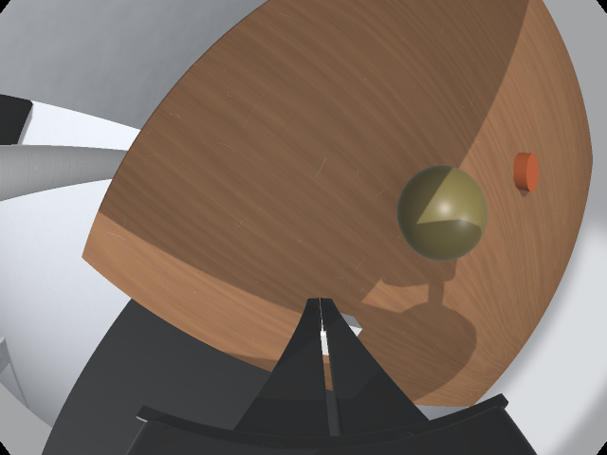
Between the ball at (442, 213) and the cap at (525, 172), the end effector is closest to the ball.
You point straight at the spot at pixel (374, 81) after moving 0.03 m to the right and 0.14 m up.
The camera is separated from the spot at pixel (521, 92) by 0.15 m.
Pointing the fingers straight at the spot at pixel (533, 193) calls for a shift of 0.29 m to the right and 0.08 m up.
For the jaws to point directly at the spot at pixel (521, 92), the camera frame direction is up.
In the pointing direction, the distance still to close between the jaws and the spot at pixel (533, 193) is 0.07 m.
